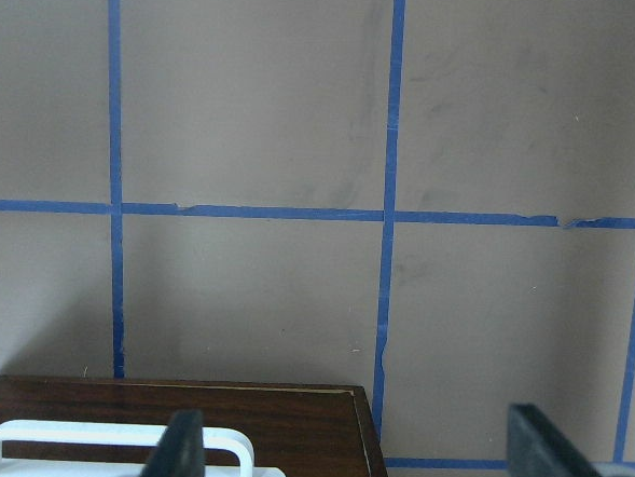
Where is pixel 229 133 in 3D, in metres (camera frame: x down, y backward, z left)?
(-0.093, -0.440, 0.078)

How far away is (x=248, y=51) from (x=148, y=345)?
28.3 cm

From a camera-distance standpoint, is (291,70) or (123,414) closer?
(123,414)

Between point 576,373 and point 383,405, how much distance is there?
18.7 cm

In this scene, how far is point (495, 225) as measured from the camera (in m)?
0.45

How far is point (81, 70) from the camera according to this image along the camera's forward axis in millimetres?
431

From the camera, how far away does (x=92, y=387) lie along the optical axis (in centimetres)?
44.8

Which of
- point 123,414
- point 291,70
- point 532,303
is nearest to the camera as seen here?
point 123,414

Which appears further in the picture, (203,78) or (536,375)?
(536,375)

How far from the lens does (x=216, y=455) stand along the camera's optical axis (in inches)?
13.79

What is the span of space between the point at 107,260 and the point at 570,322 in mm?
434

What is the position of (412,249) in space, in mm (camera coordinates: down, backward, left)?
(10, -457, -87)

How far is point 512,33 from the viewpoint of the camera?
429 mm

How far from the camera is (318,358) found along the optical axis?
0.47m

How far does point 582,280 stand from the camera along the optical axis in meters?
0.46

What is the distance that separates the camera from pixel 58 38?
427 millimetres

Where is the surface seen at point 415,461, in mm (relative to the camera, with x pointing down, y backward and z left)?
(217, -488, -96)

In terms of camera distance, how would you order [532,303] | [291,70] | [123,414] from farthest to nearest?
[532,303], [291,70], [123,414]

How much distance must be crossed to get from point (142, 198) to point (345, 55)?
219mm

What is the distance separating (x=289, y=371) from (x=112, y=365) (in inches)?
6.54

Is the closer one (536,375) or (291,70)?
(291,70)

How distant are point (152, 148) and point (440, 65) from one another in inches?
10.38

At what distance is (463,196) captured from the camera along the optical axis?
0.45 m
